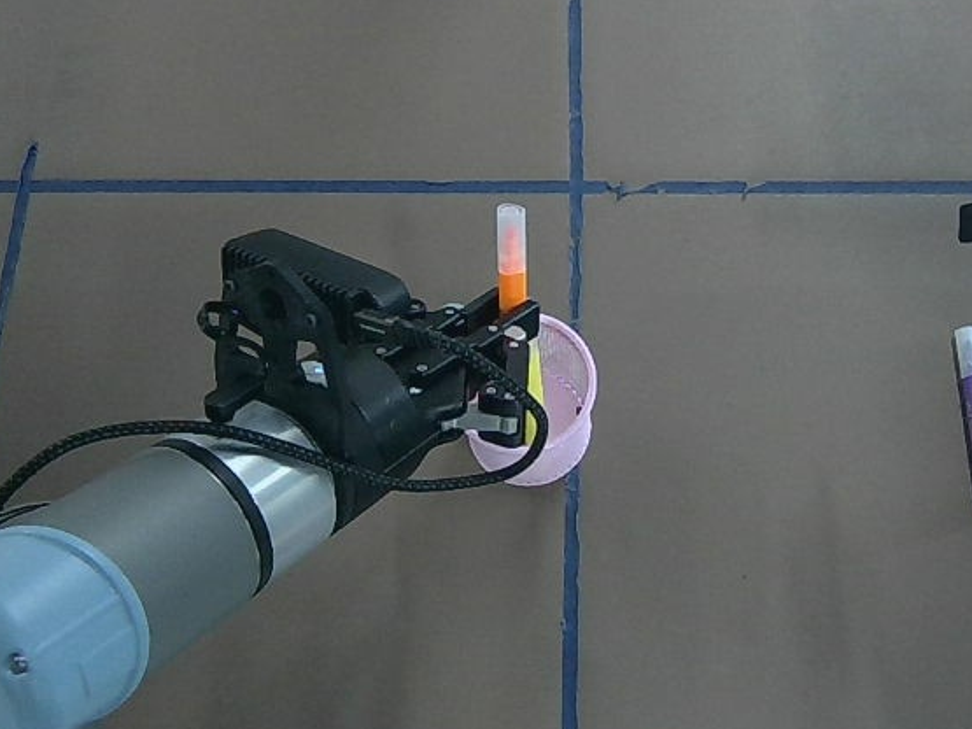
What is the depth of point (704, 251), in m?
0.888
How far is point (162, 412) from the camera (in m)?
0.831
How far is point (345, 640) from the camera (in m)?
0.781
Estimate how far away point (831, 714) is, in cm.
76.8
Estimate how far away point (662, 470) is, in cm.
82.5
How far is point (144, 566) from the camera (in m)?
0.445
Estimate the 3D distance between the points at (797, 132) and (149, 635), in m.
0.622
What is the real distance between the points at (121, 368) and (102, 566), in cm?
44.6
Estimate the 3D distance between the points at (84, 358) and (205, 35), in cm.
26.7
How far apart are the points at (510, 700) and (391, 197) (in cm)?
36.6
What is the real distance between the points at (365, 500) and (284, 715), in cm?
29.4
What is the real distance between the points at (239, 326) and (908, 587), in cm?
48.0
